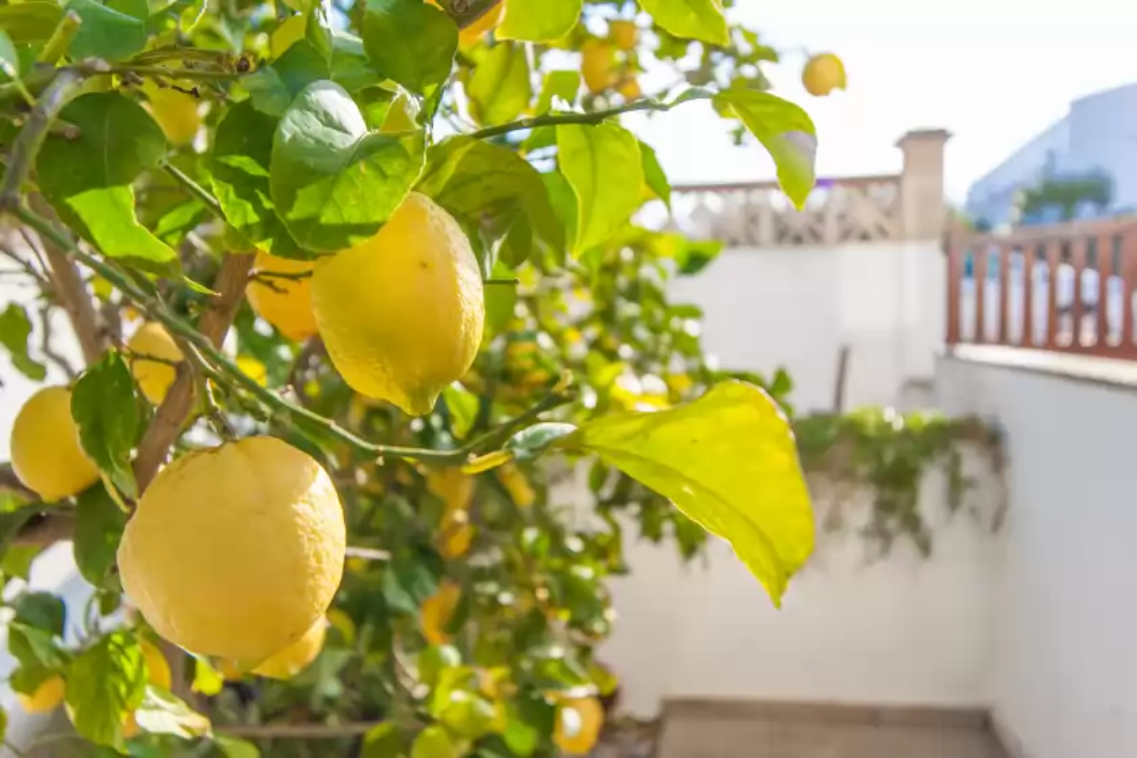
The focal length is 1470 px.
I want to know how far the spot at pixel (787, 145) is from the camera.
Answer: From where the picture was taken, the spot at pixel (787, 145) is about 20.3 in away.
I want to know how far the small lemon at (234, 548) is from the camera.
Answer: From where the picture was taken, the small lemon at (234, 548) is about 18.7 in away.
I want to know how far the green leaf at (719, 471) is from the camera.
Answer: From where the picture was taken, the green leaf at (719, 471) is about 18.8 in away.
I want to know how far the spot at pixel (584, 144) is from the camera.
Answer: From where the picture was taken, the spot at pixel (584, 144) is about 22.4 in away.
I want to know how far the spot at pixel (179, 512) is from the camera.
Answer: From where the picture was taken, the spot at pixel (179, 512) is about 18.9 in away.
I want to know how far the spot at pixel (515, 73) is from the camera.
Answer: From where the picture was taken, the spot at pixel (515, 73) is about 27.1 in away.
